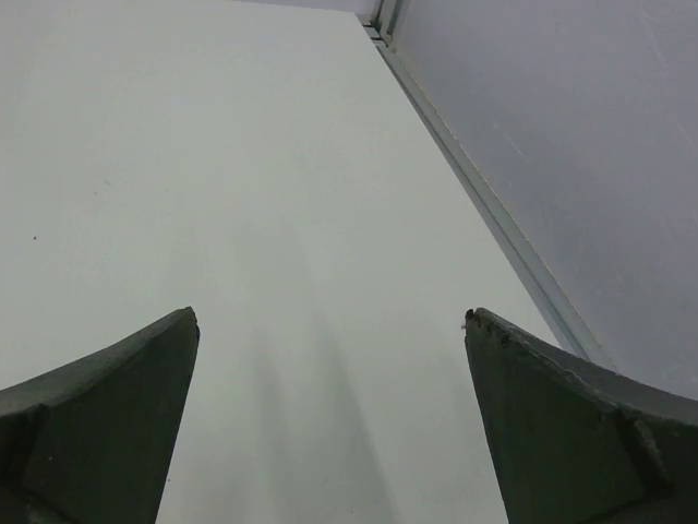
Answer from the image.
The distance between the lens and pixel (482,294) is 31 centimetres.
Pixel (50,301) and pixel (104,120) are 15 centimetres apart.
Pixel (50,301) is at a depth of 23 centimetres.
The depth of pixel (28,274) is 24 centimetres.
